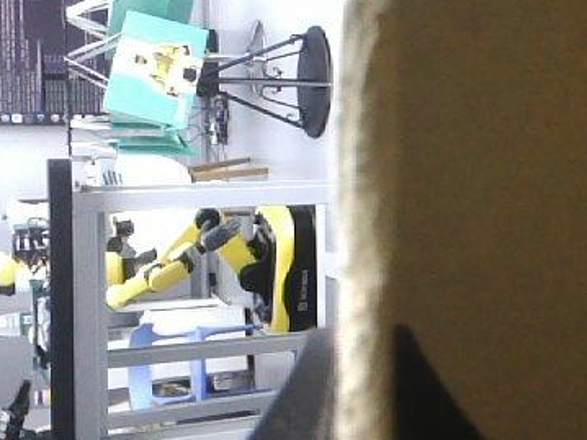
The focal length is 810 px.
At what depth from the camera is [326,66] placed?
127.24 inches

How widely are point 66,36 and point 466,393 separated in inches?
207.31

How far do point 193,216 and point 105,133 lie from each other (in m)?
0.515

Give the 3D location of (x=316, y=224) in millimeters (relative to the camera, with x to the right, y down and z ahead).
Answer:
(89, 19, 3122)

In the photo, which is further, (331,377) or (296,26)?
(296,26)

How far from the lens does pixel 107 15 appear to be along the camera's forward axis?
3.455 metres

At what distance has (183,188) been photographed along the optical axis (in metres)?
1.841

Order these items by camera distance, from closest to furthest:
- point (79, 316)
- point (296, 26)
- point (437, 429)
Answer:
point (437, 429)
point (79, 316)
point (296, 26)

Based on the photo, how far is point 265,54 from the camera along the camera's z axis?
3790mm

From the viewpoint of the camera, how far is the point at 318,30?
3262mm

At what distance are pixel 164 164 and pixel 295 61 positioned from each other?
72.8 cm

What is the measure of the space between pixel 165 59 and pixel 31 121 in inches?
84.07

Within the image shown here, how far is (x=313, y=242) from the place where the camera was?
3.243m

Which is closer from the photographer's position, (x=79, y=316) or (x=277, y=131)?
(x=79, y=316)

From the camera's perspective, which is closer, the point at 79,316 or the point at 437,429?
the point at 437,429

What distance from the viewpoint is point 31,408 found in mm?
2566

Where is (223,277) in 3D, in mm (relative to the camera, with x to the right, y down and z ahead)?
(-368, 301, 4337)

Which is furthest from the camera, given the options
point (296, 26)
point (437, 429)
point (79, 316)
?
point (296, 26)

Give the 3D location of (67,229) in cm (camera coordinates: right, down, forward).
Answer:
(-46.2, 1.8, 171.5)

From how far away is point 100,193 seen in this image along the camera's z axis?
1.797m

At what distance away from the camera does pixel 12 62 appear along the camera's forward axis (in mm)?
5041

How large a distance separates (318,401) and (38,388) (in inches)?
104.82

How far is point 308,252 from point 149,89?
904mm
